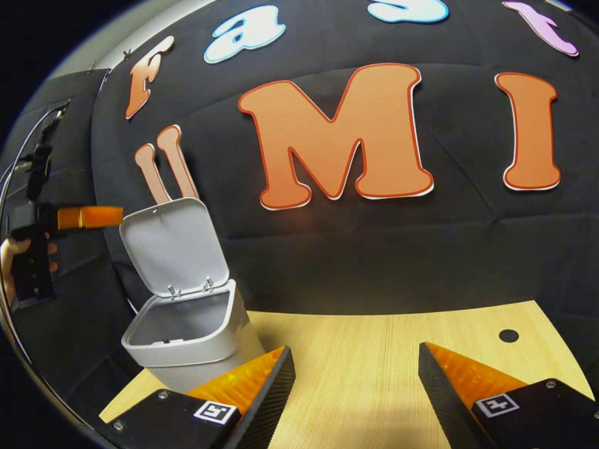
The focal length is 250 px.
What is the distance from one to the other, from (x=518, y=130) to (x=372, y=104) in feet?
1.040

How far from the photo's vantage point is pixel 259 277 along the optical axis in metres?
0.732

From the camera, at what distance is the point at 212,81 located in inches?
20.85

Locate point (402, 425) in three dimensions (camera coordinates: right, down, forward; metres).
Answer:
(0.160, 0.408, 0.278)

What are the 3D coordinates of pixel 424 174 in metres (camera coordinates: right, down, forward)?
(0.251, -0.123, 0.457)

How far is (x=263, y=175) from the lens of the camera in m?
0.588

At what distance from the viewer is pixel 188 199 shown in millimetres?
443

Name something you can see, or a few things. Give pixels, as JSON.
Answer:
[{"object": "bench", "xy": [353, 347]}]

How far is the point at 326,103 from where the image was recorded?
47.0cm

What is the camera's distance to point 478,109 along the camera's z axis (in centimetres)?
35.6

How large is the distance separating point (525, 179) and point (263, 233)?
0.658 meters

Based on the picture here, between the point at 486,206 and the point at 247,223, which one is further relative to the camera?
the point at 247,223

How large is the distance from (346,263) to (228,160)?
0.424m

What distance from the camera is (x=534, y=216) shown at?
1.259ft

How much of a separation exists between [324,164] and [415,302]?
18.40 inches

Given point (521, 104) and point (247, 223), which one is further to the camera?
point (247, 223)

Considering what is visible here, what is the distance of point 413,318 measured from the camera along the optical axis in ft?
1.970
